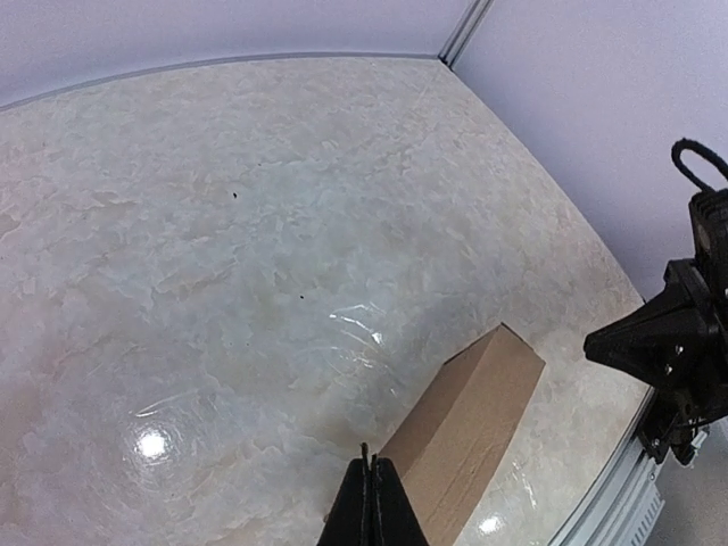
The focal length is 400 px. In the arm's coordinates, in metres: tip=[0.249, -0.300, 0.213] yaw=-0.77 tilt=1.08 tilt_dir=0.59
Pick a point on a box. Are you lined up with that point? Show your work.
Box: pixel (446, 449)
Spot straight below the gripper: (263, 493)
Error right in the picture ≈ 0.097 m
Error up in the picture ≈ 0.026 m
Picture right, in the arm's axes = (cos(yaw), sin(yaw)) = (cos(-0.77), sin(-0.77)) = (0.718, -0.696)
Picture up, in the arm's axes = (-sin(yaw), cos(yaw)) = (0.696, 0.718)
Move = error right × picture right + error up × picture up = 0.097 × (0.718, -0.696) + 0.026 × (0.696, 0.718) = (0.088, -0.049) m
Target = tip + move = (0.249, -0.300) + (0.088, -0.049) = (0.337, -0.349) m
Length of the move = √(0.088² + (-0.049)²) = 0.101 m
Lined up (within 0.02 m)? 0.101 ≥ 0.02, so no
